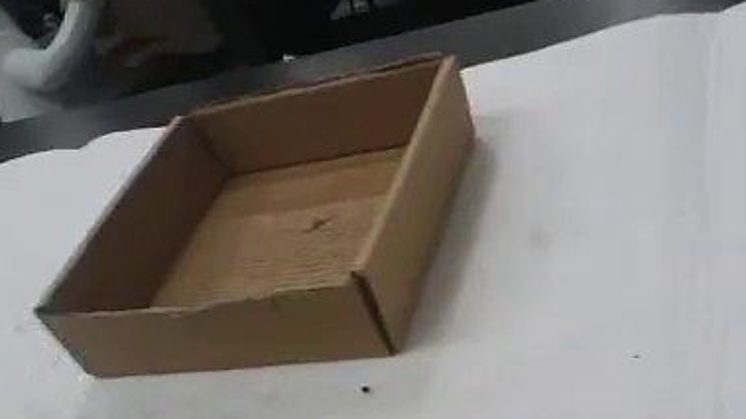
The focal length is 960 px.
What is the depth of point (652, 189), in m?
0.384
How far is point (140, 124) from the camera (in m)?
0.612
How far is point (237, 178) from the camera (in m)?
0.508
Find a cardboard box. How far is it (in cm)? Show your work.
Location: (272, 239)
Endpoints: (52, 285), (453, 195)
Apparent span = √((453 - 52)² + (285 - 195)²) = 411 px
Physical span ≈ 17.5 cm
Distance = focal length · physical span / apparent span = 960 · 17.5 / 411 = 40.9 cm
